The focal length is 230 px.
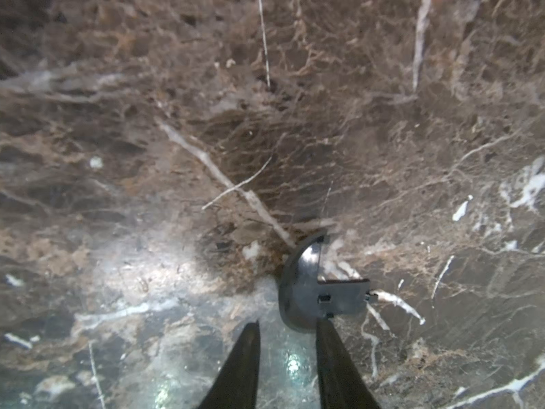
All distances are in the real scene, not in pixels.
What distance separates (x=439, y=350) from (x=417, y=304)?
44 mm

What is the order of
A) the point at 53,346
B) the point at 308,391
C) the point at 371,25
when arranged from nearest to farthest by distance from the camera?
1. the point at 371,25
2. the point at 53,346
3. the point at 308,391

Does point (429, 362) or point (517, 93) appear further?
point (429, 362)

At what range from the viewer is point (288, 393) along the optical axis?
135 millimetres

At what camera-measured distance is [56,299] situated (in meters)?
0.102

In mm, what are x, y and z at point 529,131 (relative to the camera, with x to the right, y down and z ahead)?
(133, -35, 108)

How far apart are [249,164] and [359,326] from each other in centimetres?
10.5

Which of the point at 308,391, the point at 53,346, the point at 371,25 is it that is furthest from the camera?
the point at 308,391

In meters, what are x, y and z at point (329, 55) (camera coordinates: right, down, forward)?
(0.023, -0.055, 0.088)

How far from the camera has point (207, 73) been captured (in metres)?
0.085

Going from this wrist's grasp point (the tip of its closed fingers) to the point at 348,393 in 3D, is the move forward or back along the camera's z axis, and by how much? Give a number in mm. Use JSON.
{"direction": "back", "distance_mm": 36}

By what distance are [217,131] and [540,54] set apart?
15.3cm

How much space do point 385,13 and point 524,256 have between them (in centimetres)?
15.7

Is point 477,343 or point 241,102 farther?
point 477,343

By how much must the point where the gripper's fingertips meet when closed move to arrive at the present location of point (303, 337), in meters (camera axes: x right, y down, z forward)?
(0.010, 0.018, 0.030)

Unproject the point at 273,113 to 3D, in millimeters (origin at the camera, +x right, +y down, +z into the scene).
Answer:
(1, -34, 92)

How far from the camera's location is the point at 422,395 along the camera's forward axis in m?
0.154

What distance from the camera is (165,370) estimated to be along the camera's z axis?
4.70 inches

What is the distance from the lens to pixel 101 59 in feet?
0.266

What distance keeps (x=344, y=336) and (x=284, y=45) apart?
0.456ft

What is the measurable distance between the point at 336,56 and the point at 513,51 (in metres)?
0.086

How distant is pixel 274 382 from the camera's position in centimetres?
13.2

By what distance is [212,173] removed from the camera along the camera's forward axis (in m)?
0.096

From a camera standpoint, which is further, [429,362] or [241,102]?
[429,362]

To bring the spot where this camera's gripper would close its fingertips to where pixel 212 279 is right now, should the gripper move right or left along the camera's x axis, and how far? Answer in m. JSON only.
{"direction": "left", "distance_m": 0.035}

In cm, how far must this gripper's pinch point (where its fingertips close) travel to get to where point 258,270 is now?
2.9

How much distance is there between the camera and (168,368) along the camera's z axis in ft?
0.391
